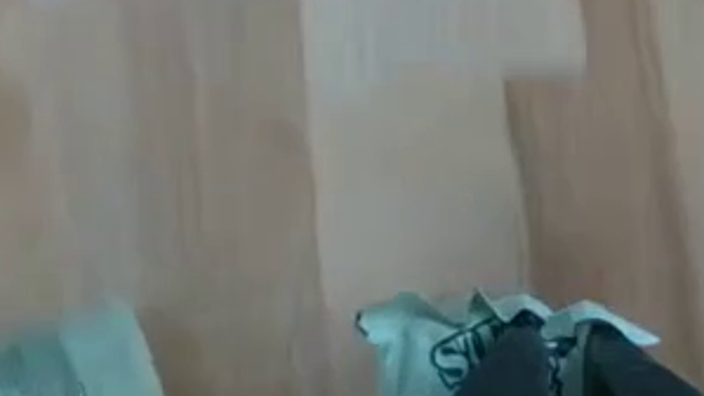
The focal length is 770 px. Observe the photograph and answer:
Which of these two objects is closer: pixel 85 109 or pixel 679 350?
pixel 679 350

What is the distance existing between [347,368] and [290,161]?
32 millimetres

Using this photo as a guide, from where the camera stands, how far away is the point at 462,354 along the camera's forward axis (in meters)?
0.107

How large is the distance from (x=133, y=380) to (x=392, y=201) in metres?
0.044

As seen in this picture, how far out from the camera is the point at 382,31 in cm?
12.0

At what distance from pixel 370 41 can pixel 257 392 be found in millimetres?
55

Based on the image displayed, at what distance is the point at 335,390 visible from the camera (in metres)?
0.112

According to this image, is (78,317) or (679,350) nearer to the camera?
(679,350)

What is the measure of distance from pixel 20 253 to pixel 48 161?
1.4 cm

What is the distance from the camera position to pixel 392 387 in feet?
0.360

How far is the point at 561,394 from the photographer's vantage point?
0.100 meters

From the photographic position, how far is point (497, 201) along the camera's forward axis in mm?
112

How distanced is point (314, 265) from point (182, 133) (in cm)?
2.9

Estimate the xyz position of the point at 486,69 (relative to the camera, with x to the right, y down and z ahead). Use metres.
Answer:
(0.020, -0.019, 0.115)

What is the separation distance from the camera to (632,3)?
112 millimetres

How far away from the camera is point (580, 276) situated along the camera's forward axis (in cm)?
10.7

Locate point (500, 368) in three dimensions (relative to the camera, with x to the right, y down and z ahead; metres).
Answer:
(0.017, 0.020, 0.086)

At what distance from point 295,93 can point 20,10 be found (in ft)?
0.151

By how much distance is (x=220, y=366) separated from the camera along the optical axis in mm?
117

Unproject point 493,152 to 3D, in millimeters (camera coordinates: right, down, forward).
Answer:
(21, -7, 113)
